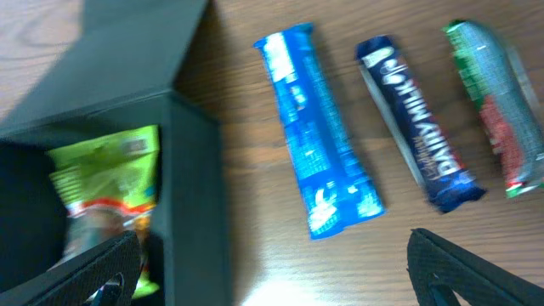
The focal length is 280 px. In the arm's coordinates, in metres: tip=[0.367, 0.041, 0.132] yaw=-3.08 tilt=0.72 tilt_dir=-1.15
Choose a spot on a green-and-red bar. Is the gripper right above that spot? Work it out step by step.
Green-and-red bar: at (498, 107)
Going straight down, the gripper lands at: (319, 234)
Error right in the image ≈ 0.125 m
Error up in the image ≈ 0.085 m
Image right, in the arm's axes = (cos(yaw), sin(yaw)) = (cos(-3.08), sin(-3.08)) = (-0.998, -0.062)
Image up, in the arm's axes = (-sin(yaw), cos(yaw)) = (0.062, -0.998)
Move = error right * image right + error up * image up = 0.125 * (-0.998, -0.062) + 0.085 * (0.062, -0.998) = (-0.119, -0.093) m
Target = tip + move = (0.367, 0.041) + (-0.119, -0.093) = (0.248, -0.052) m
Distance to move = sqrt((-0.119)^2 + (-0.093)^2) = 0.151 m
Lined up (within 0.02 m)? 0.151 >= 0.02, so no
